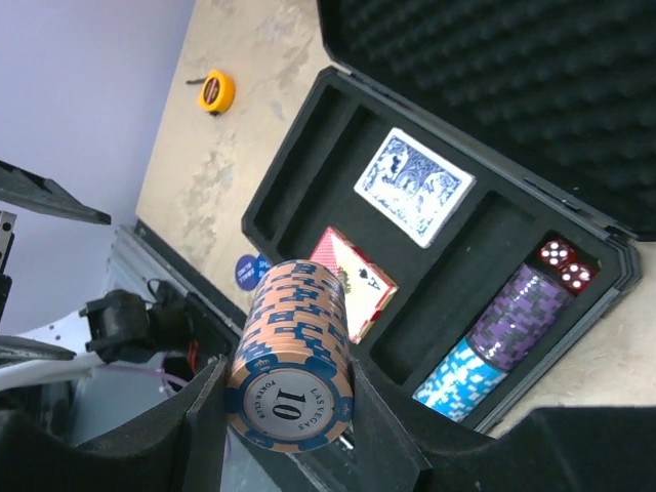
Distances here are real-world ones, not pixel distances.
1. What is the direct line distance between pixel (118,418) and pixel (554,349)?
Approximately 74.5 cm
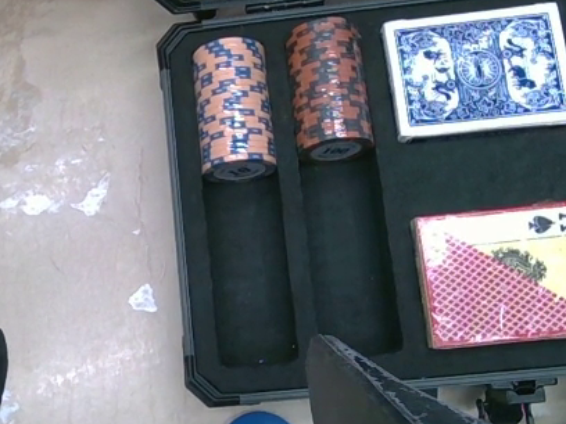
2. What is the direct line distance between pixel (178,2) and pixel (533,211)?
Approximately 21.4 cm
